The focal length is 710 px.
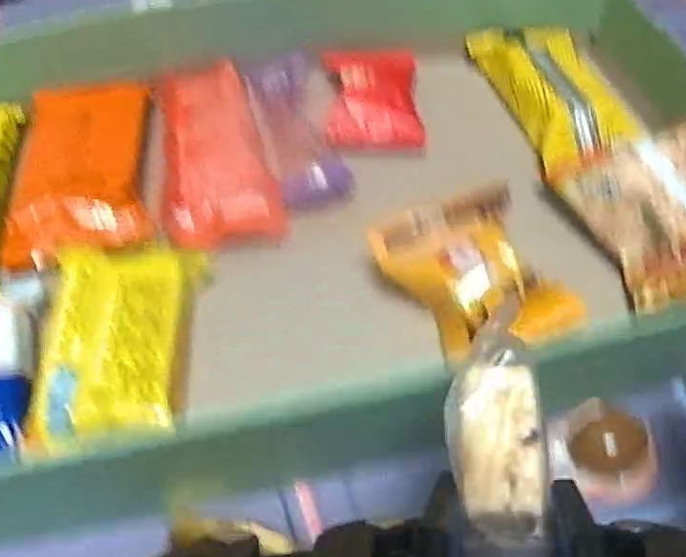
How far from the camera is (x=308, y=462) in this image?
0.741ft

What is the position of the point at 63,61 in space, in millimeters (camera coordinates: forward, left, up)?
(339, 151, 113)

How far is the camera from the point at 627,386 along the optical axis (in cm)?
25.2

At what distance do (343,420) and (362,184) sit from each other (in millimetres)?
147

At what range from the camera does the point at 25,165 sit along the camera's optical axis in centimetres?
30.5

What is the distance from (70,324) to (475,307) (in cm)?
15.0

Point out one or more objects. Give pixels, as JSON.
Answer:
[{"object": "clear-wrapped pale speckled cookie", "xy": [496, 450]}]

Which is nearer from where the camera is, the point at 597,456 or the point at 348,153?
the point at 597,456

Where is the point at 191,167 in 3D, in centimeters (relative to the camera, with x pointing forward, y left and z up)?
(31.6, 7.0, 5.0)

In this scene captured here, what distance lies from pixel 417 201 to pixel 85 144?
159mm

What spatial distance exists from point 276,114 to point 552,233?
0.143 meters

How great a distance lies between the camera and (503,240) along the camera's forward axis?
26.0cm

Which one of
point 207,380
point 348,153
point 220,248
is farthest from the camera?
point 348,153

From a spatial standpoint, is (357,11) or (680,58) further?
(357,11)

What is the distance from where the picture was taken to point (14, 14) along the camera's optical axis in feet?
1.458

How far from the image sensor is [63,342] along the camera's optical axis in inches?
9.61

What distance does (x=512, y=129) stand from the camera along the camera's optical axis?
1.176 ft

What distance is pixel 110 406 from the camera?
0.226 metres
